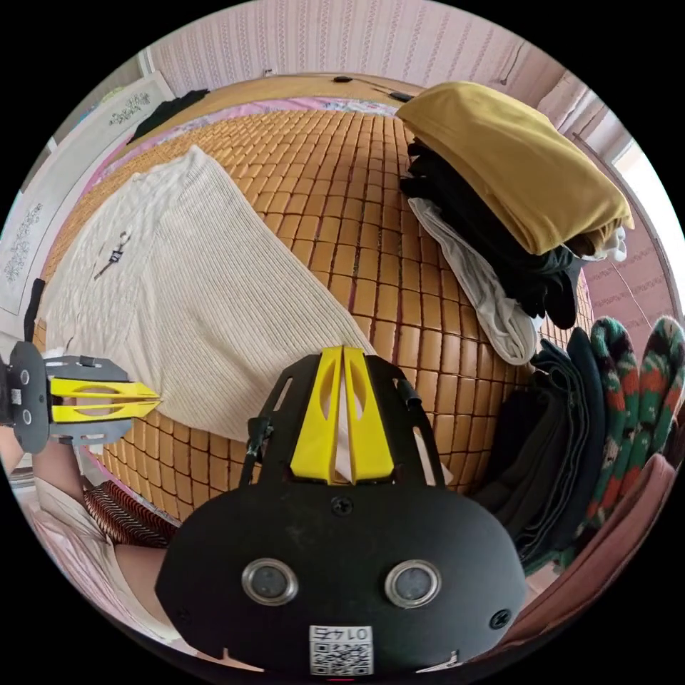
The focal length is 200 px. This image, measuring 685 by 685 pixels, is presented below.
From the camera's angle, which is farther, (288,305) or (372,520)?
(288,305)

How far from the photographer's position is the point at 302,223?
0.811ft

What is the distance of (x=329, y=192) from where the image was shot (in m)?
0.260

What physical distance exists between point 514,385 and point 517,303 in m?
0.119

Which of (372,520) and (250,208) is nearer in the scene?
(372,520)

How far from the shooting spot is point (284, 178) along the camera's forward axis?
26.4cm

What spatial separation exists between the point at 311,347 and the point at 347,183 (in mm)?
278

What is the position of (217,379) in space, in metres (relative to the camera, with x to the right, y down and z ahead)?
(-0.139, 0.035, 0.202)

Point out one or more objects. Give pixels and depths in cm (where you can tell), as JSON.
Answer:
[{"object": "mustard-yellow garment", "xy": [514, 164]}, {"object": "mat", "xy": [342, 178], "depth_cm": 26.7}, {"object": "sweater", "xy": [185, 285], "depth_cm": 21.3}]

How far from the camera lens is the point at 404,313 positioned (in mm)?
232

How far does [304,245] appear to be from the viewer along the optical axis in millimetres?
241

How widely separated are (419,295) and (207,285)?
268mm

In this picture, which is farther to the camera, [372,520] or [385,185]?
[385,185]

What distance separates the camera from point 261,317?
8.48 inches

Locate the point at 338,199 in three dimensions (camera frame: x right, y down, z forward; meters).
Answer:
(-0.003, -0.228, 0.257)

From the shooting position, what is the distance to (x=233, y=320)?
0.211m

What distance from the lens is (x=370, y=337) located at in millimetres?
225

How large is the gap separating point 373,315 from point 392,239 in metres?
0.119
